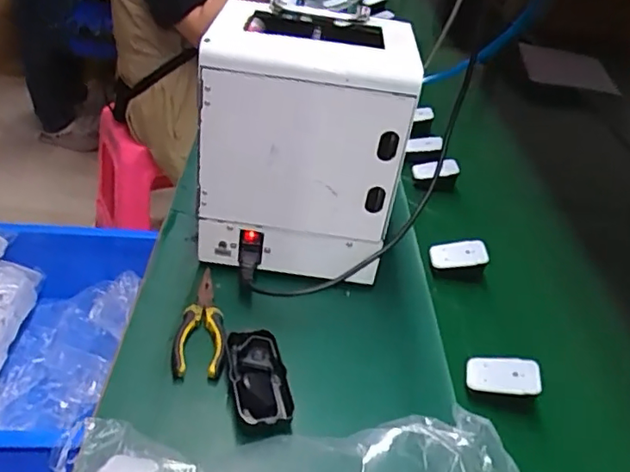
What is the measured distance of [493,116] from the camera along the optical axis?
1503 mm

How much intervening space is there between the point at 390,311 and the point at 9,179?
87.11 inches

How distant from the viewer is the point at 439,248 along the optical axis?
752 mm

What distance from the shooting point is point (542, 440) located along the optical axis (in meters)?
1.26

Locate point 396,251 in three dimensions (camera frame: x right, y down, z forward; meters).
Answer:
(0.102, 0.019, 0.730)

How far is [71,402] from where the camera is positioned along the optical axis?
2.426 ft

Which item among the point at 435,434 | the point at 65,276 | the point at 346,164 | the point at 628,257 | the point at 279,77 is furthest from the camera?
the point at 628,257

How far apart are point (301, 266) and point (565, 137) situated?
105.1 centimetres

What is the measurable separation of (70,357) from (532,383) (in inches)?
24.83

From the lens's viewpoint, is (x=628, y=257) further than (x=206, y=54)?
Yes

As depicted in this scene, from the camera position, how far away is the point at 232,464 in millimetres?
477

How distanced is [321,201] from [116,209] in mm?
1150

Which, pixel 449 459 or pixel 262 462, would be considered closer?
pixel 449 459

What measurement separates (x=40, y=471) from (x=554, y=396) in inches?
40.47

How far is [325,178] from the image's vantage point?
60.3cm

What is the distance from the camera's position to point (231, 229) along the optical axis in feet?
2.15

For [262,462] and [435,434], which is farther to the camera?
[262,462]

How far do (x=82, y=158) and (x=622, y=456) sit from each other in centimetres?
210.6

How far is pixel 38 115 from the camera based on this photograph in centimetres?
237.5

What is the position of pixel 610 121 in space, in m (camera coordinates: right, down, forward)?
(0.683, -0.264, 1.363)

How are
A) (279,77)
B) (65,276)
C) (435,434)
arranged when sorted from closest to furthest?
(435,434)
(279,77)
(65,276)

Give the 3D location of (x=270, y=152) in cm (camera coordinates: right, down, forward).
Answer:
(-4.6, -8.6, 59.3)

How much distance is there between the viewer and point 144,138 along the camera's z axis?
1418 mm
